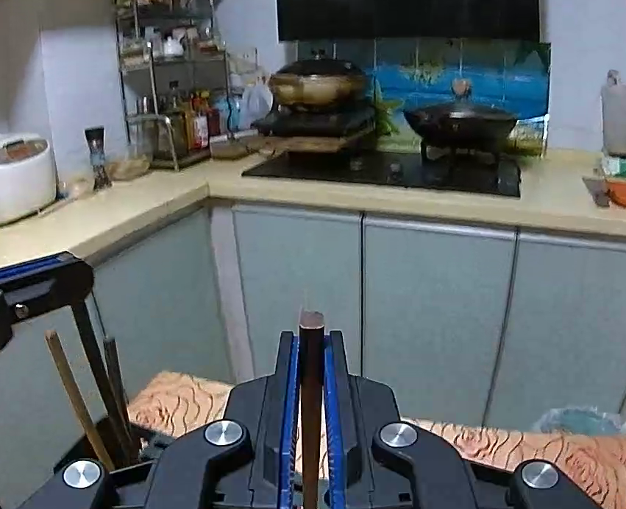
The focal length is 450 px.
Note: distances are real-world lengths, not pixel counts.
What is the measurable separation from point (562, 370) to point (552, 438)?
0.65 m

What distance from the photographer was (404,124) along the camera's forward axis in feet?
4.86

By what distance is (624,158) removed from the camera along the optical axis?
1.11 m

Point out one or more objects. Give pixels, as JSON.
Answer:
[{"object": "dark brown chopstick", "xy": [310, 460]}, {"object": "orange rose-patterned cloth", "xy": [535, 451]}]

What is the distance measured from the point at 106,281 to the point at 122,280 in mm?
50

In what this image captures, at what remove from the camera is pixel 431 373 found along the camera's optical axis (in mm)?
1158

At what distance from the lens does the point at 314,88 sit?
117.5cm

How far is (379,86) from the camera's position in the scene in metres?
1.46

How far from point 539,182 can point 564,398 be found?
1.891 ft

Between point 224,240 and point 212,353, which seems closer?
point 224,240

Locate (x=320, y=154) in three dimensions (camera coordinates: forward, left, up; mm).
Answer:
(1384, -23, 310)

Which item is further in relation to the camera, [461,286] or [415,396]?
[415,396]

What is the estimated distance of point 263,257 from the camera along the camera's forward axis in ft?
4.03

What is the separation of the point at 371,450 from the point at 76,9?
144.6 cm

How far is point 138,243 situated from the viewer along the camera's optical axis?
100.1 centimetres

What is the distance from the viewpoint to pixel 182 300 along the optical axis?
46.58 inches

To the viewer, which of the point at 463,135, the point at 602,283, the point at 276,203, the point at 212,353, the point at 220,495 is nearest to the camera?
the point at 220,495

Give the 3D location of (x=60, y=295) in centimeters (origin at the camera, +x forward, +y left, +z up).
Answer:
(16.3, 10.2, -1.7)
